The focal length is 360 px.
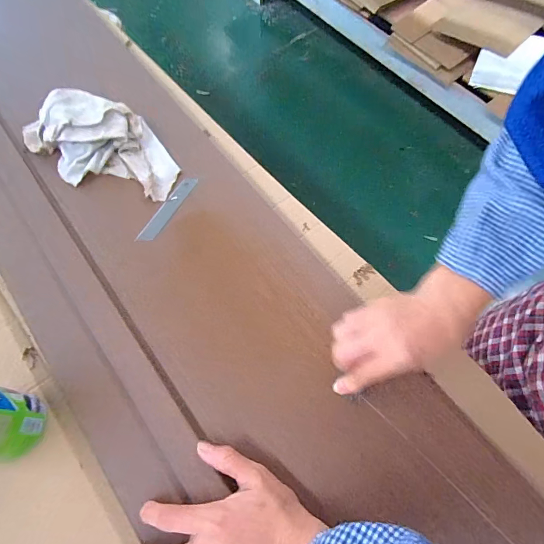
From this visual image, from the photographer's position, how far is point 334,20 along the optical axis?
161.7cm

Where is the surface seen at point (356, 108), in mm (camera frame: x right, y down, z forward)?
(425, -823, 1800)

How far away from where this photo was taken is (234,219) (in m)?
0.424

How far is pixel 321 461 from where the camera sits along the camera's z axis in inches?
12.72

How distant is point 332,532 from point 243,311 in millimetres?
205

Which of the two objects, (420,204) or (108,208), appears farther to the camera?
(420,204)

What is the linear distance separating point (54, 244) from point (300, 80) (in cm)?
178.9

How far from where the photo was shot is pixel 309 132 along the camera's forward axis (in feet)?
6.355

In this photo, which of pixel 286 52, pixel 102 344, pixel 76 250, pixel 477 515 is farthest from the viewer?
pixel 286 52

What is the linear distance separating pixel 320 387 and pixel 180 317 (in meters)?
0.158

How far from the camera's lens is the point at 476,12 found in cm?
139.8

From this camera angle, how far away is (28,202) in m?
0.424

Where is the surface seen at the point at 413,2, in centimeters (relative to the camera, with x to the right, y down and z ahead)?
(59.2, -112.7, 149.3)

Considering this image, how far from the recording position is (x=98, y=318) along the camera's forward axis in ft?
1.216

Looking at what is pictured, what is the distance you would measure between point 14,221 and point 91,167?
4.24 inches

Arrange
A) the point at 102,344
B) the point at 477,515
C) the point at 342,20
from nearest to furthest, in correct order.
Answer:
the point at 477,515
the point at 102,344
the point at 342,20

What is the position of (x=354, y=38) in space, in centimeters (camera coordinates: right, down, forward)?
(37.2, -106.1, 161.9)

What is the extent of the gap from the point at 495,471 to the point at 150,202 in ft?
1.475

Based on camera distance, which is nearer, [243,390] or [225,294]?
[243,390]

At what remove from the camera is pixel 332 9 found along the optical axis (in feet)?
5.184

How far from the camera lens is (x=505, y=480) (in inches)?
12.64

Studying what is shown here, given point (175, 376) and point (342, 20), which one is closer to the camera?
point (175, 376)

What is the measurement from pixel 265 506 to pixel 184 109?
0.496m
